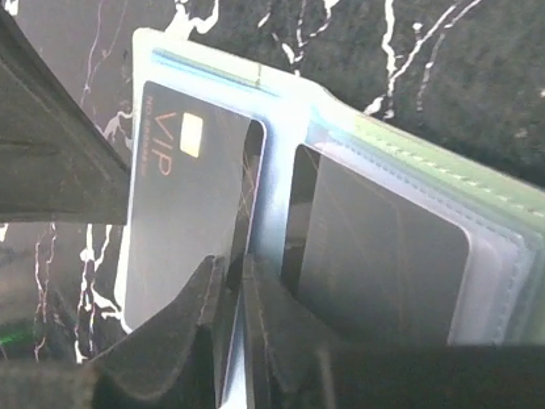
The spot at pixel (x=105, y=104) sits 0.215 m from the camera.
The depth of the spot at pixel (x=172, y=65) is 0.176 m.
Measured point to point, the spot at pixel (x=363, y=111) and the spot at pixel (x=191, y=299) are 0.057 m apart.
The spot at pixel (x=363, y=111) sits 0.129 m from the camera.
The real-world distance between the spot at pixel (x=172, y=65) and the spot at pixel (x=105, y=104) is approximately 0.051 m.
